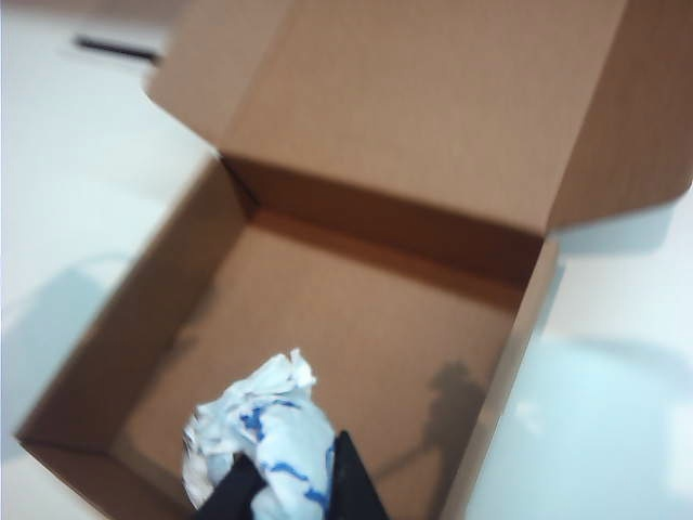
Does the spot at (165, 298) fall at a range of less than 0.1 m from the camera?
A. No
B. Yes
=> A.
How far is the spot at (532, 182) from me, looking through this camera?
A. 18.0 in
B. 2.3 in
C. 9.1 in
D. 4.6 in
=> C.
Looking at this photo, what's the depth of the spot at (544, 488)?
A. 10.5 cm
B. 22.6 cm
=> B.
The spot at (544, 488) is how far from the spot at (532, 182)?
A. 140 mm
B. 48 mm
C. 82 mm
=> A.
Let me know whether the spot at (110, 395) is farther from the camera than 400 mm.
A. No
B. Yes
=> A.
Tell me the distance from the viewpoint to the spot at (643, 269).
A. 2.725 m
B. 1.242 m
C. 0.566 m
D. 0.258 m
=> D.
